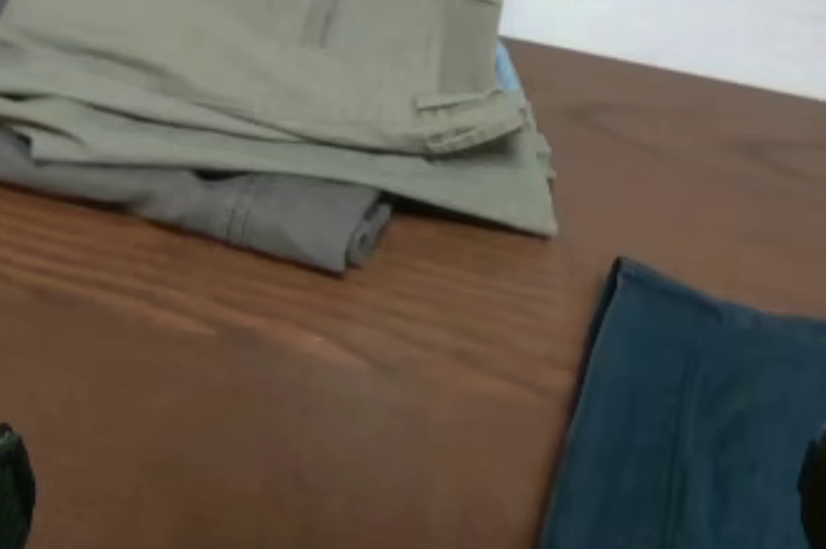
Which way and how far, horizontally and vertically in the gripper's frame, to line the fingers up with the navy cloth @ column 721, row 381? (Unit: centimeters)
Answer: 12.3 to the right, 14.7 down
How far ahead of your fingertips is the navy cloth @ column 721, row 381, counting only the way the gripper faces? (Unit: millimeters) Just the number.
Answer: 192
